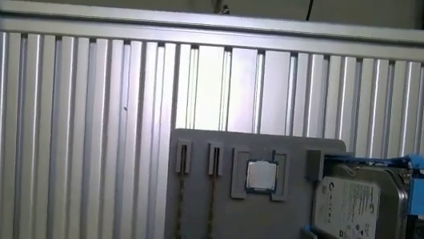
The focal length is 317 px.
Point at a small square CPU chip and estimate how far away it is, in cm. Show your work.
Position in the image: (261, 175)
Endpoints: (260, 191), (263, 160)
Apparent size = √((263 − 260)² + (191 − 160)²) = 31 px
Actual size ≈ 3.4 cm
Distance from the camera = focal length × actual size ÷ apparent size = 317 × 3.4 ÷ 31 = 34.8 cm
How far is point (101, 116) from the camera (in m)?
0.369
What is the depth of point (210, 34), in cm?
36.7
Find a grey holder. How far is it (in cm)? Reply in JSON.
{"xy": [257, 149], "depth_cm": 36.5}
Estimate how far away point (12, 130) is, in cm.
36.6
